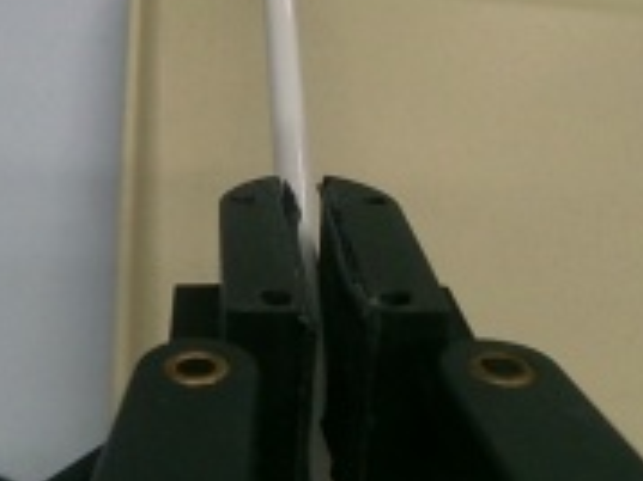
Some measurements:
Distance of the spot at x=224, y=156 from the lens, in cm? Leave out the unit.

18.2

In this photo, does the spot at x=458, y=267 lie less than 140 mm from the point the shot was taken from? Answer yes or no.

no

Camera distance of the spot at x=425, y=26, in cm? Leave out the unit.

23.3

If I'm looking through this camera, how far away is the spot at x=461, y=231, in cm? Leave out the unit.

18.6

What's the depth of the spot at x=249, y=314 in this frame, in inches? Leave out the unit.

3.0

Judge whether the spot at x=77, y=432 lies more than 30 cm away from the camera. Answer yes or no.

no

